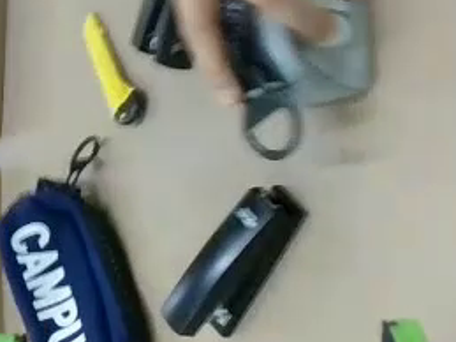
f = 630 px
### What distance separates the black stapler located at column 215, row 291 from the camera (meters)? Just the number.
0.414

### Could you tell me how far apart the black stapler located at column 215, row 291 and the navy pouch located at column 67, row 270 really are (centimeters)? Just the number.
19.7

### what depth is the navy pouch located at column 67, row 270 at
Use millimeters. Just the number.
567

